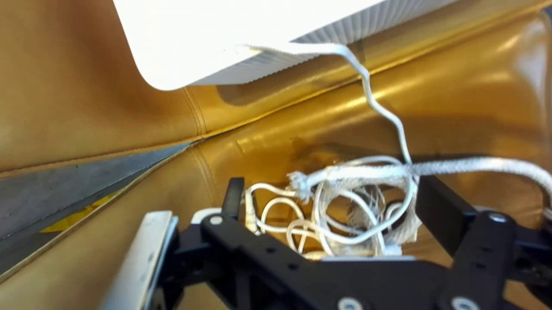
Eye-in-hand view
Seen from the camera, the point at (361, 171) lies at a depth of 381 mm.
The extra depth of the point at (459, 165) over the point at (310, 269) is 279 mm.
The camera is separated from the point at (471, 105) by 348 mm.
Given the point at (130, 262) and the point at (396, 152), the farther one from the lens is the point at (396, 152).
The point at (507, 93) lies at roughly 338 mm from the camera.
